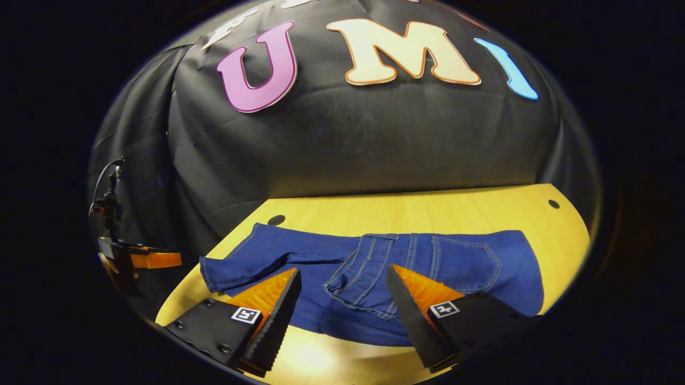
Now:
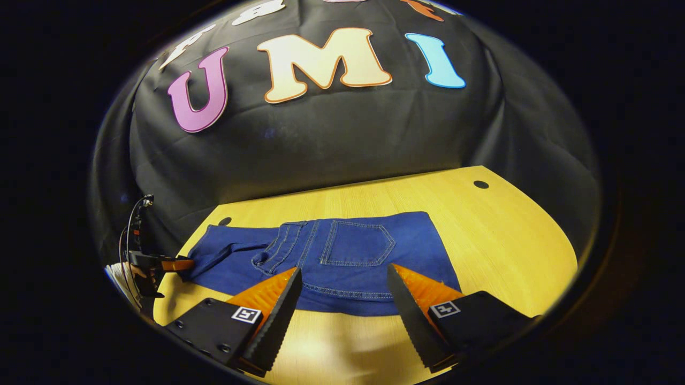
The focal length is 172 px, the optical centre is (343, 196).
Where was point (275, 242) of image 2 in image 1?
[354, 259]
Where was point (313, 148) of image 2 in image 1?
[400, 144]
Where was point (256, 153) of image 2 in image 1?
[328, 143]
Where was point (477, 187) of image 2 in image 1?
[551, 207]
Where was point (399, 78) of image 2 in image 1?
[484, 81]
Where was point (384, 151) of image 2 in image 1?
[474, 157]
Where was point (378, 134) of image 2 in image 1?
[470, 137]
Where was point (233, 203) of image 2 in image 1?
[287, 199]
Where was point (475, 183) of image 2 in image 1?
[549, 202]
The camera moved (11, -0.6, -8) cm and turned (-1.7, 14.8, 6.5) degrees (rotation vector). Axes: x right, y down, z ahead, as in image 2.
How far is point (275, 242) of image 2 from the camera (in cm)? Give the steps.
Match in image 1: (354, 259)
Lens distortion: too large to triangulate
Depth ≈ 34.0 cm
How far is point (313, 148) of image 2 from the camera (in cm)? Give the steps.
Match in image 1: (400, 144)
Lens distortion: too large to triangulate
Depth ≈ 49.4 cm
